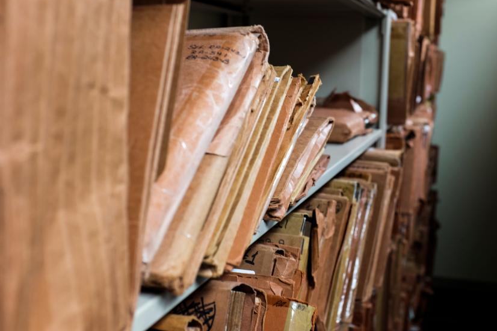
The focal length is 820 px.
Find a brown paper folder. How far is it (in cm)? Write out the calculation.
Position in the image: (202, 192)
Edge pixels: (164, 286), (265, 35)
Size in pixels = √((265 − 164)² + (286 − 35)²) = 271 px
True size ≈ 33.0 cm
Distance = focal length × true size / size in pixels = 820 × 33.0 / 271 = 99.9 cm
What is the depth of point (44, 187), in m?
0.718
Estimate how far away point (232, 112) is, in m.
1.080
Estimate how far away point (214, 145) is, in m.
1.037
